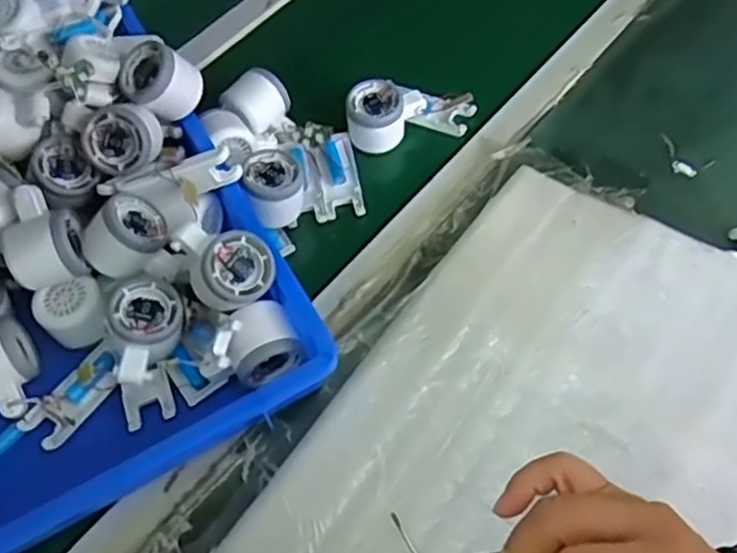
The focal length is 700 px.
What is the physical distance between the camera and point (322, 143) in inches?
27.68

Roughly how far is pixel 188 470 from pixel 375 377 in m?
0.171

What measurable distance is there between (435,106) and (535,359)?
0.981 feet

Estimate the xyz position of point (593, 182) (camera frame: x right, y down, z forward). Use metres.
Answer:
(0.226, -0.095, 0.704)

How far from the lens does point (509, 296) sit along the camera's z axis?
0.626m

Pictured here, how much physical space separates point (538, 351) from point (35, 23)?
1.830ft

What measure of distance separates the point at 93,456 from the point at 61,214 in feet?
0.658

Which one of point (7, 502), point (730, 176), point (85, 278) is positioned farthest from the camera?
point (730, 176)

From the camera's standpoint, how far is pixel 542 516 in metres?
0.290

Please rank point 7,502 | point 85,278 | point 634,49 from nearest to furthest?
point 7,502
point 85,278
point 634,49

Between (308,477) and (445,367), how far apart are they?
0.146 m

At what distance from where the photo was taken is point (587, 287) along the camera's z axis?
625mm

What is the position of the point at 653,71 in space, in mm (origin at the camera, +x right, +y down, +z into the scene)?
(308, -221, 757)

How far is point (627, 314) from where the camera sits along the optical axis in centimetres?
60.1

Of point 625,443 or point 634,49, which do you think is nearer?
point 625,443

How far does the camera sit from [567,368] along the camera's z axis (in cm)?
58.1

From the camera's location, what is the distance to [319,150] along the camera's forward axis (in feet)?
2.327

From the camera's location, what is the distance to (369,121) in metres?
0.689

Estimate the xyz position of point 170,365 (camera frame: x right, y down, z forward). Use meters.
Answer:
(-0.167, 0.075, 0.585)

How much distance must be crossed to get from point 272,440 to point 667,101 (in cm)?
53.1

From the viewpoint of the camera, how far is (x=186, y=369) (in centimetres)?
58.9

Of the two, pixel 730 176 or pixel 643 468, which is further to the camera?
pixel 730 176

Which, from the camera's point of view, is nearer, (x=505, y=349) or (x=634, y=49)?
(x=505, y=349)
